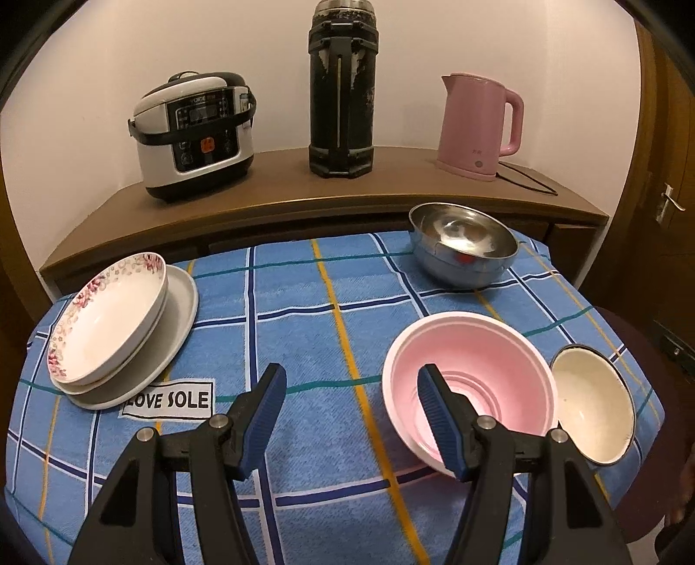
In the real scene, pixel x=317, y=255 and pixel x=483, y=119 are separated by 18 in, point to point.
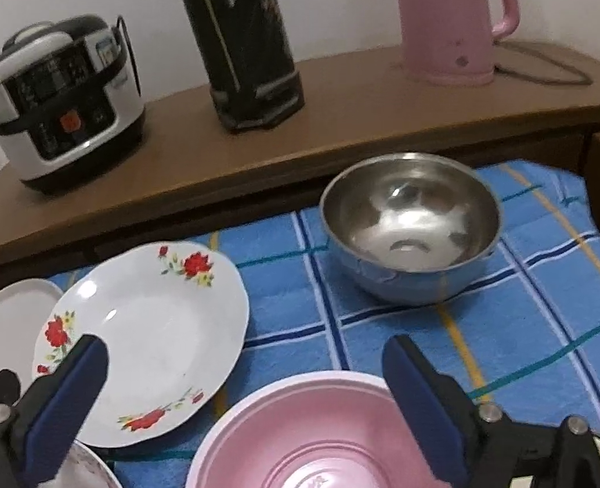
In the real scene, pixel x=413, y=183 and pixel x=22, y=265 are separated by 17 in, point to point.
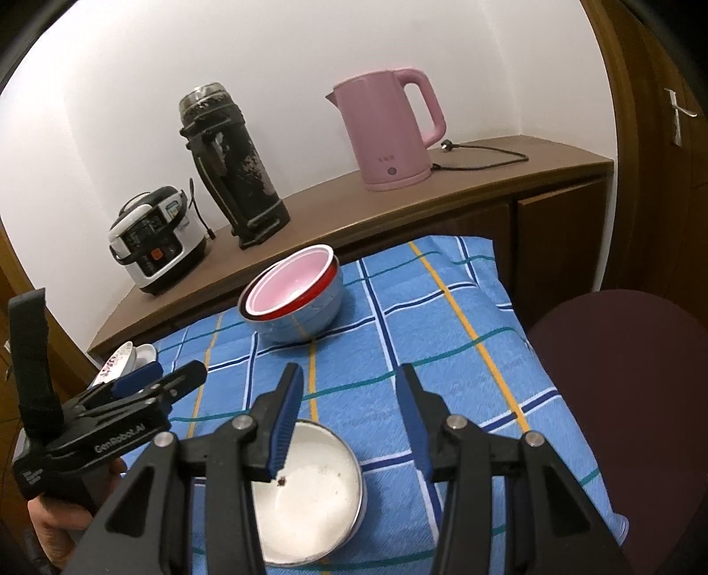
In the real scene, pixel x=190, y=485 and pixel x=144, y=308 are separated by 24 in, point to point.
